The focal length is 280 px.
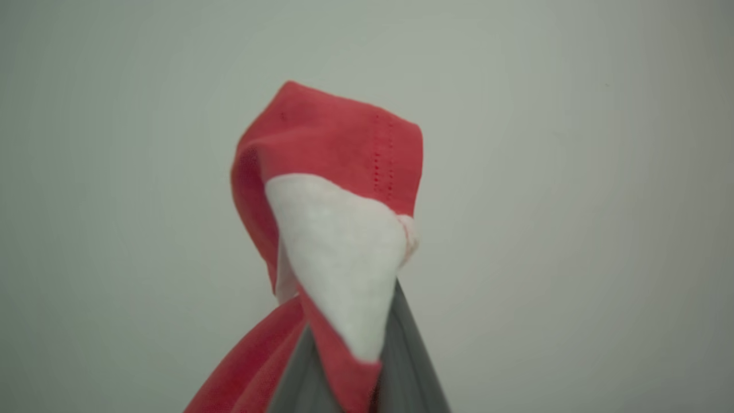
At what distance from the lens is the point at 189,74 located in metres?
0.365

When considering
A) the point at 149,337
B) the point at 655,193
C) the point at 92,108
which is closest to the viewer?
the point at 92,108

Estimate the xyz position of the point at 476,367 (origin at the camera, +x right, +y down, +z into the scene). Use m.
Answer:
(0.194, 0.242, 0.482)

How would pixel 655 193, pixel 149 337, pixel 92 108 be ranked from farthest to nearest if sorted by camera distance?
pixel 655 193 → pixel 149 337 → pixel 92 108

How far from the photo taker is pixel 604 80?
439 mm

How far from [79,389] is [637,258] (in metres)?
0.965

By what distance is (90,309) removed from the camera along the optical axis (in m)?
0.388

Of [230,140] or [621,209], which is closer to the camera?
[230,140]

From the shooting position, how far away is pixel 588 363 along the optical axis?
1.684ft

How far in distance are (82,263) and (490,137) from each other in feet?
2.048

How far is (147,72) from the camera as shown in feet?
1.175

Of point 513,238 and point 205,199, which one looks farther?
point 513,238

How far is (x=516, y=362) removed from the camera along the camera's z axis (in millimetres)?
491

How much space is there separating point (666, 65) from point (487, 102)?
0.357m

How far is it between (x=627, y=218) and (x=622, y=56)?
0.276 meters

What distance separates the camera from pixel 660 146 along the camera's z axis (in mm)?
464

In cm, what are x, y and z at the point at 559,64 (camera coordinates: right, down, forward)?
(30.7, -26.0, 42.7)

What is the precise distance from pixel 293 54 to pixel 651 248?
0.692 meters

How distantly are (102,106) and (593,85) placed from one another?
0.729 metres

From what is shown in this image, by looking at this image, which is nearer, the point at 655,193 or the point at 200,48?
the point at 200,48

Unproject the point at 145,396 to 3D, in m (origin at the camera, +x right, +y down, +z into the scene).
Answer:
(-0.339, 0.259, 0.416)

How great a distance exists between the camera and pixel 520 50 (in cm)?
41.6

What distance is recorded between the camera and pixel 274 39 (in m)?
0.373
